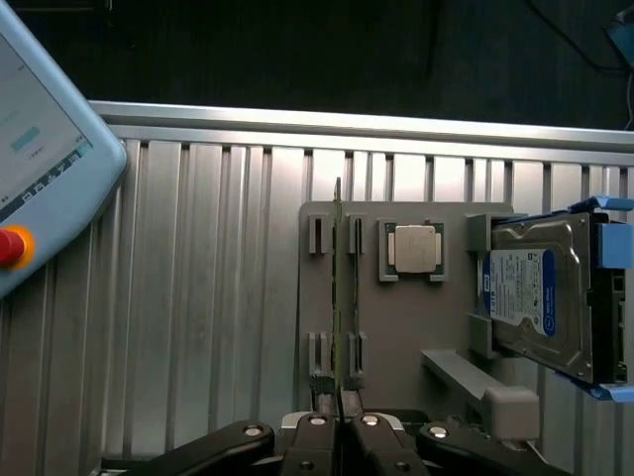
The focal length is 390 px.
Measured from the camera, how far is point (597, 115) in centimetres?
129.8

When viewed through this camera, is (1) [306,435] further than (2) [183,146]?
No

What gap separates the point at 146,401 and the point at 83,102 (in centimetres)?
27.7

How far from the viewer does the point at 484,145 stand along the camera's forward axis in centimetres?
39.0

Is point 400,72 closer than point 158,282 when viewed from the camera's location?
No

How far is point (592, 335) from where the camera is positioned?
8.89 inches

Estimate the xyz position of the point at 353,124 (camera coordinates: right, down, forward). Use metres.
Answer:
(0.036, -0.116, 0.384)

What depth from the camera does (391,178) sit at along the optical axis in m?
0.385

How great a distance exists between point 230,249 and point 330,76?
1045 mm

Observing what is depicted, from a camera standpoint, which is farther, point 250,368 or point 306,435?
point 250,368

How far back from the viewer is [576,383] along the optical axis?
24.1 cm

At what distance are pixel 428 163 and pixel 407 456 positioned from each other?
13.44 inches

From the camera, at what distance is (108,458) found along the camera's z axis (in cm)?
36.0

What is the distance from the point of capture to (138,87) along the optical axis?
123.0cm

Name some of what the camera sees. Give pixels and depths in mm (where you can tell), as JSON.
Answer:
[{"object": "ram", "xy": [338, 297]}, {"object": "smooth pale pendant", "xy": [40, 169], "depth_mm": 335}, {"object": "grey tray", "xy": [396, 336], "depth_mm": 369}]

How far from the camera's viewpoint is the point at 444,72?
1.279 m

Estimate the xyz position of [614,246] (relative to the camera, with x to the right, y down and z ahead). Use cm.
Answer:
(17.3, 0.2, 22.3)

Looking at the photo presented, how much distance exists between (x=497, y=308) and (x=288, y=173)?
8.84 inches
